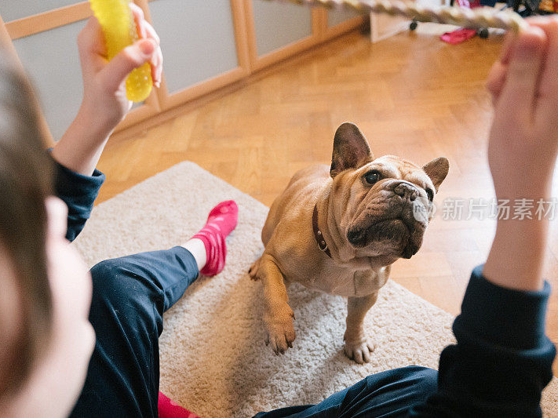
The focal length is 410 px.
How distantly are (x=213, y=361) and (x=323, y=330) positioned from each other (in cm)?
33

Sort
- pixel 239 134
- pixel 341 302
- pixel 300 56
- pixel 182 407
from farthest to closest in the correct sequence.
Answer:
pixel 300 56 > pixel 239 134 > pixel 341 302 > pixel 182 407

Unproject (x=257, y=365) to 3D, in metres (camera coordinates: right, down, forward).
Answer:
(-0.06, 0.43, 1.13)

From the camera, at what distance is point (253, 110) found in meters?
2.41

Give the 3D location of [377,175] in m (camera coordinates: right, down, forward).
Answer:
(0.21, -0.07, 0.89)

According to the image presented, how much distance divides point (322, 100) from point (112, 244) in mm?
1477

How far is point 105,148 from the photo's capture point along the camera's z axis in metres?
2.13

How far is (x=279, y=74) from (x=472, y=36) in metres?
1.43

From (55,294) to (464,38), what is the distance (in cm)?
327

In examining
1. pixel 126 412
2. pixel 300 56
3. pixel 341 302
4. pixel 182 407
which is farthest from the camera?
pixel 300 56

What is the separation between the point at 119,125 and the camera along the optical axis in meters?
2.16

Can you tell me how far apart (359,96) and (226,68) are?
2.71 ft

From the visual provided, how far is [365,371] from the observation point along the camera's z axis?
3.67ft

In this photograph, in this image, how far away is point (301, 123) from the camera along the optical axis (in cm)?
223

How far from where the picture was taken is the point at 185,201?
1709 millimetres

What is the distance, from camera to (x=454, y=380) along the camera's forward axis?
0.47 m

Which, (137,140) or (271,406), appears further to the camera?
(137,140)

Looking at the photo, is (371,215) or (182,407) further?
(182,407)

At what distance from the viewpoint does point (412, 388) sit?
0.72m

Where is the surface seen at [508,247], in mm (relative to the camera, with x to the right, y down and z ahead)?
(229, 38, 417)

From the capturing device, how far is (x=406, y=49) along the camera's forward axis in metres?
2.97

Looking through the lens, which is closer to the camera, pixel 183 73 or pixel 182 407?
pixel 182 407

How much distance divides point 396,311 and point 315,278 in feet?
1.24
